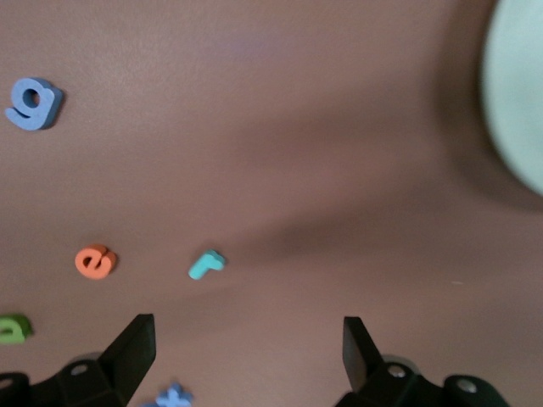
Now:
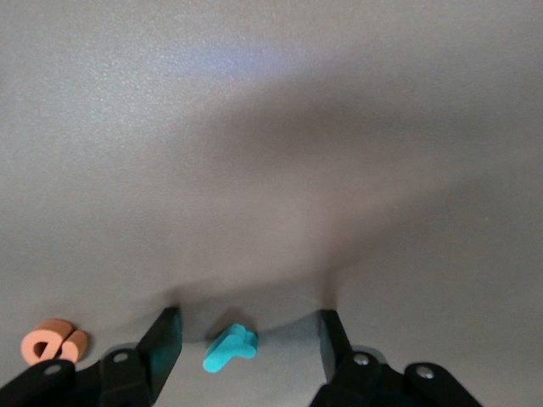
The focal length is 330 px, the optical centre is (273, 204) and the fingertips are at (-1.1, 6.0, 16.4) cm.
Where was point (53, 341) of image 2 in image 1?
[95, 256]
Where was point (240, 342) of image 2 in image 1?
[213, 259]
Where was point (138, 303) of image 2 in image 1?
[149, 234]
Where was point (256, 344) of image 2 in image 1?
[224, 262]
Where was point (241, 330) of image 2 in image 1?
[214, 253]
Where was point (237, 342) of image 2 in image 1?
[211, 259]
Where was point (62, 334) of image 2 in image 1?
[101, 252]
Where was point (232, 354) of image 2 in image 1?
[207, 267]
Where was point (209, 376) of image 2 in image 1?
[193, 280]
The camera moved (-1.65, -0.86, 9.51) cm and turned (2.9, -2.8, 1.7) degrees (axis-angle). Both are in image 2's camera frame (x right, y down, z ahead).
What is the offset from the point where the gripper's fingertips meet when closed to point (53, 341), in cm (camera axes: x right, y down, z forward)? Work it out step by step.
Match in image 1: (95, 256)
Lens distortion: small
Without the rotation = (95, 256) rotated by (-2.9, 2.8, -1.7) degrees = (116, 277)
Shift in y = 277 − 341 = -64 px
Pixels from centre = 277 − 204 = 73 px
Depth = (focal length × move down − pixels from centre × move ahead) / shift = (330 × (-0.86) − 73 × 9.51) / (-64) = (-283.8 − 694.23) / (-64) = -978.03 / (-64) = 15.3 cm
Right of the camera = (x − centre x) × depth / focal length = (53 − 273) × 15.3 / 330 = -10.2 cm
Down from the camera = (y − centre y) × depth / focal length = (341 − 204) × 15.3 / 330 = 6.4 cm
Offset = (right, down, depth) − fingertips = (-10.2, 6.4, 15.3) − (-1.1, 6.0, 16.4) = (-9.1, 0.4, -1.1) cm
Between the fingers? no
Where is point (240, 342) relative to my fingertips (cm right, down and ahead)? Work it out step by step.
Match in image 1: (213, 259)
Lens distortion: small
Without the rotation = (213, 259) rotated by (-2.9, 2.8, -1.7) degrees = (231, 277)
Shift in y = 277 − 342 = -65 px
Pixels from centre = 277 − 204 = 73 px
Depth = (focal length × move down − pixels from centre × move ahead) / shift = (330 × (-0.86) − 73 × 9.51) / (-65) = (-283.8 − 694.23) / (-65) = -978.03 / (-65) = 15.0 cm
Right of the camera = (x − centre x) × depth / focal length = (240 − 273) × 15.0 / 330 = -1.5 cm
Down from the camera = (y − centre y) × depth / focal length = (342 − 204) × 15.0 / 330 = 6.3 cm
Offset = (right, down, depth) − fingertips = (-1.5, 6.3, 15.0) − (-1.1, 6.0, 16.4) = (-0.4, 0.3, -1.4) cm
Between the fingers? yes
